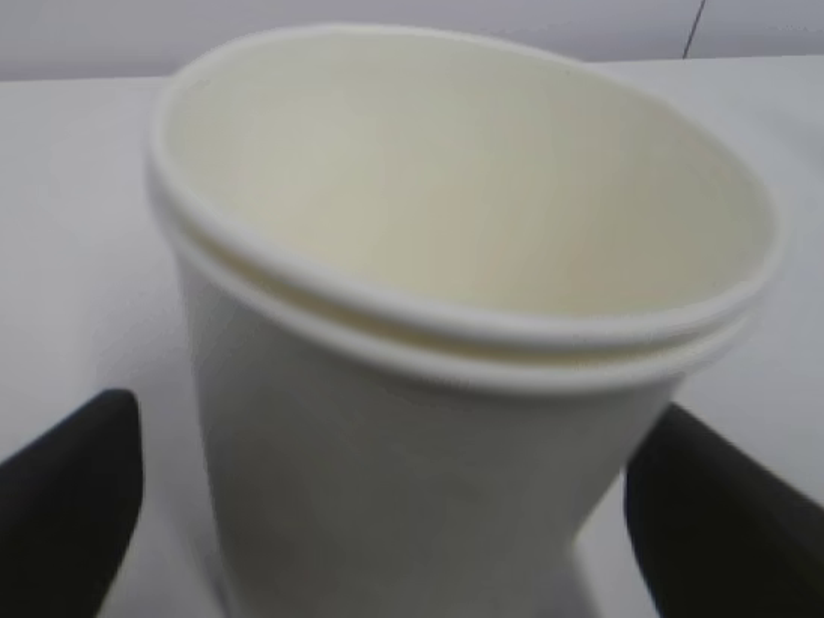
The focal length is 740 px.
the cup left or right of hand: right
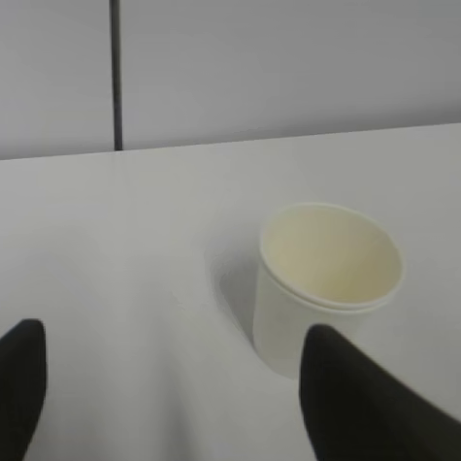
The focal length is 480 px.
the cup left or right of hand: right
